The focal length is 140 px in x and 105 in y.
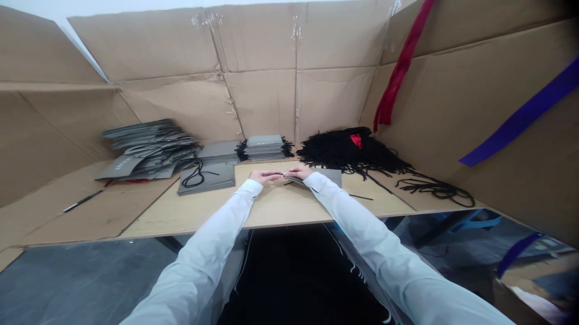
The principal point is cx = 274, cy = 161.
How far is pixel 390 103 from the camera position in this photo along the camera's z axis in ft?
1.690

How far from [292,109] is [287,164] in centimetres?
36.3

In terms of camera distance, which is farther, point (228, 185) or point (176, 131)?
point (176, 131)

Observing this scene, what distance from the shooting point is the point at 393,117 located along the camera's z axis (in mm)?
545

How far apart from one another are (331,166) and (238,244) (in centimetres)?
52.5

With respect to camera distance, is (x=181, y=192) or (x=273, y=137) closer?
(x=181, y=192)

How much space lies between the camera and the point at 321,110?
27.51 inches

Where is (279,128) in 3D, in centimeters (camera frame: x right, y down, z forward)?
(2.7, -23.6, 76.3)

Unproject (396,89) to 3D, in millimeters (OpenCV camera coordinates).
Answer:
(412, -327, 483)

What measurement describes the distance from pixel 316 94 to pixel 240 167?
0.556 metres

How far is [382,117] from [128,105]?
1.061 m

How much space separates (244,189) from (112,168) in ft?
1.696

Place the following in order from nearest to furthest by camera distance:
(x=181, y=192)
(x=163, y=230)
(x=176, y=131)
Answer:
(x=163, y=230) < (x=181, y=192) < (x=176, y=131)

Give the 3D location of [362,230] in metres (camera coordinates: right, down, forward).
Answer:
(0.173, 0.179, 0.281)

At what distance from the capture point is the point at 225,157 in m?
0.627

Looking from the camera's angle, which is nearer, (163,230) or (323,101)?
(163,230)

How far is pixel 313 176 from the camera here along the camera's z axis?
384 millimetres

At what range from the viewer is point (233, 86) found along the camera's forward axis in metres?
0.613

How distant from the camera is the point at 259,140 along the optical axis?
2.466ft

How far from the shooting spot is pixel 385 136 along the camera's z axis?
61.1 cm

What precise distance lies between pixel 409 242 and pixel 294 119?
1.193 m

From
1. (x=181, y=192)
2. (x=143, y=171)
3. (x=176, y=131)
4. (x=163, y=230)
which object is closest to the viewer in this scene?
(x=163, y=230)

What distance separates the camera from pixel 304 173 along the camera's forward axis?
1.281 feet
